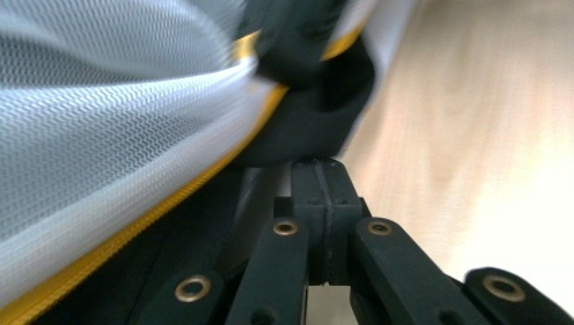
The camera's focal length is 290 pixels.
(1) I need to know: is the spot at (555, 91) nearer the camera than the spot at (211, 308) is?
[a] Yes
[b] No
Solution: b
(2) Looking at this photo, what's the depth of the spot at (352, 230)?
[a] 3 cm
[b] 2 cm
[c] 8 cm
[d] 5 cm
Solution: c
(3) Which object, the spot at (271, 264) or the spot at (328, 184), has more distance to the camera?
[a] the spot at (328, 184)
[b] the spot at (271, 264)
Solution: a
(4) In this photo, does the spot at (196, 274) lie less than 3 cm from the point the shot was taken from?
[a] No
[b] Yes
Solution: a
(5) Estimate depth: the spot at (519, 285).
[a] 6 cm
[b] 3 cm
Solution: a
